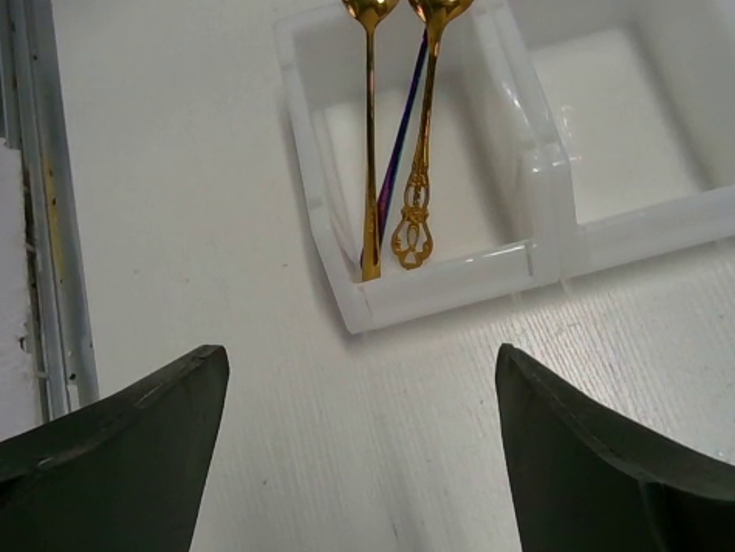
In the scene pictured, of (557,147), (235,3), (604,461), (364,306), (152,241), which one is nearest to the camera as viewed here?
(604,461)

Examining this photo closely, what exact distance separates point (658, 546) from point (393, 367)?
293 millimetres

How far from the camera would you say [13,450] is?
84 millimetres

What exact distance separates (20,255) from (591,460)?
1.427 ft

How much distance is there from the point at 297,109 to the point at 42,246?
0.728 feet

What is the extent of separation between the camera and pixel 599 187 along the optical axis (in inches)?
14.55

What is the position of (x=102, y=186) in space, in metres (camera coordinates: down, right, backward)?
(-0.063, -0.187, -0.435)

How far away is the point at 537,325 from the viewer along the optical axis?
1.142 feet

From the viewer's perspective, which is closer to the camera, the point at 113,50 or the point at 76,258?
the point at 76,258

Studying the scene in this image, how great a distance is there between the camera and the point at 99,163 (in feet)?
1.45

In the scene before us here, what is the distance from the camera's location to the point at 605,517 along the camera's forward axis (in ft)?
0.25

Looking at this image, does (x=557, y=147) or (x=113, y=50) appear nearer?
(x=557, y=147)

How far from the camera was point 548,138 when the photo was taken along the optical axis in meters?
0.30

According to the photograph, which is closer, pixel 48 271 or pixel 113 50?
pixel 48 271

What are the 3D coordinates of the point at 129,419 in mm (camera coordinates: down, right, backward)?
(23, -37, -95)

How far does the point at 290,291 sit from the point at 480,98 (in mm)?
166

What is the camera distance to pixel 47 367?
0.39 meters

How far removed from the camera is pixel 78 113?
1.516 feet

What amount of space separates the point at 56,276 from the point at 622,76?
401 millimetres

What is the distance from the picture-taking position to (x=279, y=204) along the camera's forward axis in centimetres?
40.5

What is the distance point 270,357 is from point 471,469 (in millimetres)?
135

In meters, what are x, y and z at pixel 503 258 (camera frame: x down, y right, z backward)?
(-0.009, 0.072, -0.321)

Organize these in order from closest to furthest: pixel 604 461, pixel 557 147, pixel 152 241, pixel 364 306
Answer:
pixel 604 461 < pixel 557 147 < pixel 364 306 < pixel 152 241
